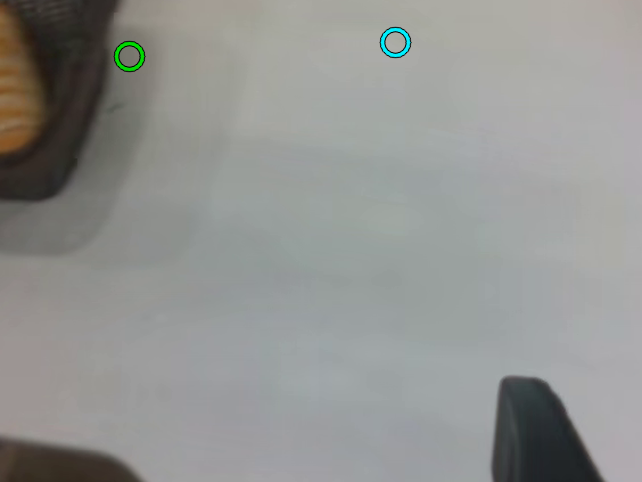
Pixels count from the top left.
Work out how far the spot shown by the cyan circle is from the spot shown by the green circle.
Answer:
~8.1 inches
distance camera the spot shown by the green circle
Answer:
~21.2 inches
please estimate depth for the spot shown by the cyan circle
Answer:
~21.6 inches
